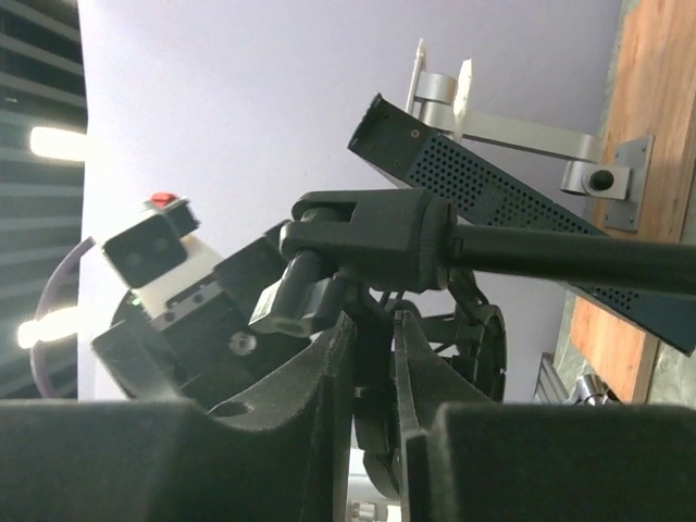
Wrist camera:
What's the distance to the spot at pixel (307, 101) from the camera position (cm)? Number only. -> 78.6
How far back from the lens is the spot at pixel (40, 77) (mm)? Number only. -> 3027
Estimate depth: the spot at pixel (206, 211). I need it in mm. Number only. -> 859
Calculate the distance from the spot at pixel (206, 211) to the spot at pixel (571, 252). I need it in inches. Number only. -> 31.9
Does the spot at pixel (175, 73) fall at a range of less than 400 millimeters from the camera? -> No
